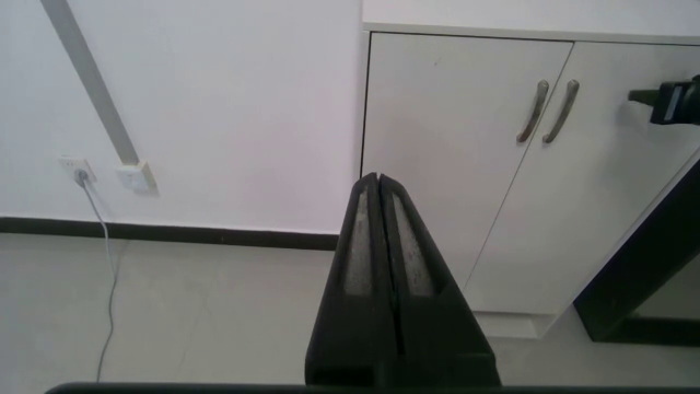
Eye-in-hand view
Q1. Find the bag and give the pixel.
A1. No bag visible.

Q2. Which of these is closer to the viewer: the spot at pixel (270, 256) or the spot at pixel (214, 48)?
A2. The spot at pixel (214, 48).

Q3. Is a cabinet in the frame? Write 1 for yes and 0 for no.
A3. 1

